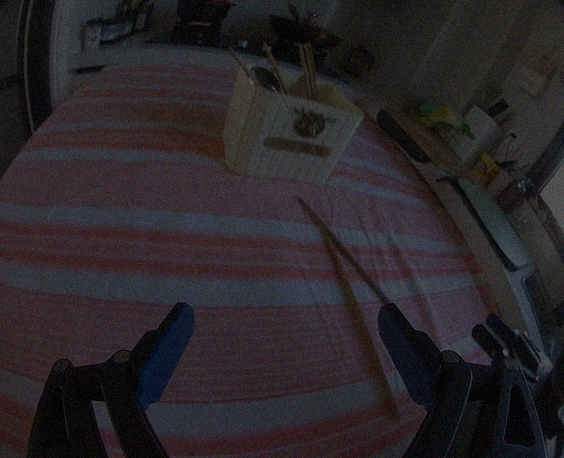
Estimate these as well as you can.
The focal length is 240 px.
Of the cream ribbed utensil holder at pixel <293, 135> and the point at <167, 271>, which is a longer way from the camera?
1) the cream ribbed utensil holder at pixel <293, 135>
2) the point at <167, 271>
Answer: 1
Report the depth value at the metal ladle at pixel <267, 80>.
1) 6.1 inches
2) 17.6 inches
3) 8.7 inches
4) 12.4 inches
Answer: 4
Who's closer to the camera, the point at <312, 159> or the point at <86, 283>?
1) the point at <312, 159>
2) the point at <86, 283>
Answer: 2
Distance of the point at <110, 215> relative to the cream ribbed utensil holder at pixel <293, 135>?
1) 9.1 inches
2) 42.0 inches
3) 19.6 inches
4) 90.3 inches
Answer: 1
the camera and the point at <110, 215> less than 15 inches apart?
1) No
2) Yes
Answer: 2
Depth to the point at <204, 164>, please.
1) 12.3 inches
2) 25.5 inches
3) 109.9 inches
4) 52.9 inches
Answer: 1
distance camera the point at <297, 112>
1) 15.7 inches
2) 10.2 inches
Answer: 2
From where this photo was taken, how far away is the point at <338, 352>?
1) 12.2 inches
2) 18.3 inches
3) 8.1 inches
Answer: 3
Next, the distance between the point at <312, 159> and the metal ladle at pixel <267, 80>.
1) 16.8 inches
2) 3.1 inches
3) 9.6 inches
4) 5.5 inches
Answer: 4
